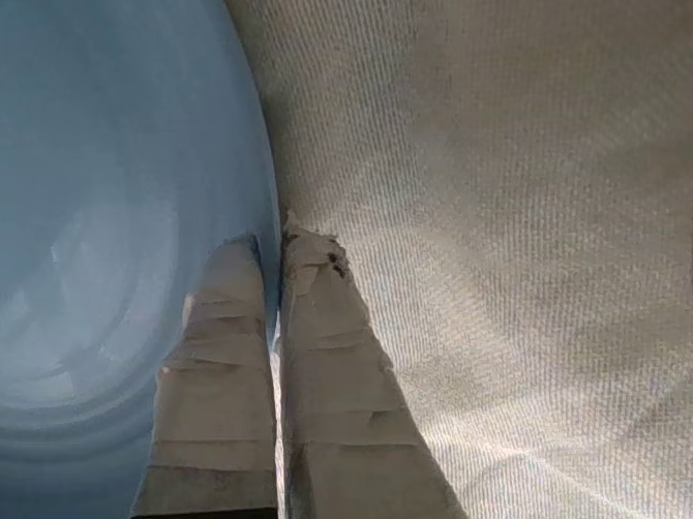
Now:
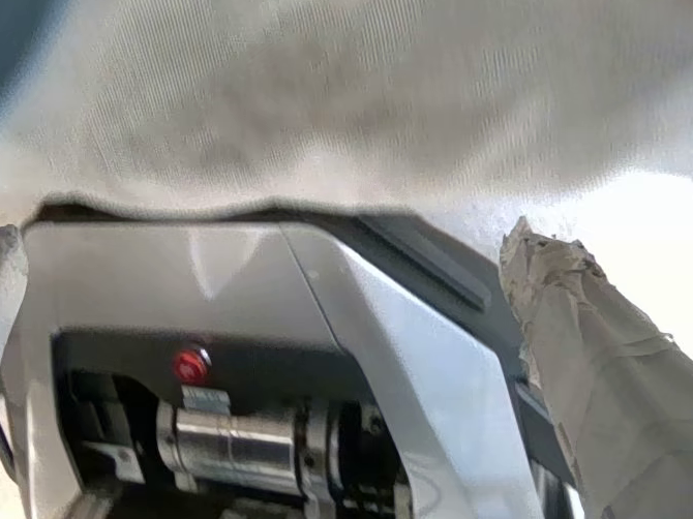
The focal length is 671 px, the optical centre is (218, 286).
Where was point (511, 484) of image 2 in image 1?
out of view
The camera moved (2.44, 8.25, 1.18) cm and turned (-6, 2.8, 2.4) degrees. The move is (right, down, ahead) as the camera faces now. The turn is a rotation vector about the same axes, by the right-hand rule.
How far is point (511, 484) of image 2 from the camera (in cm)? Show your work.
In image 1: out of view, so can't triangulate
Depth by eye ~ 48.4 cm
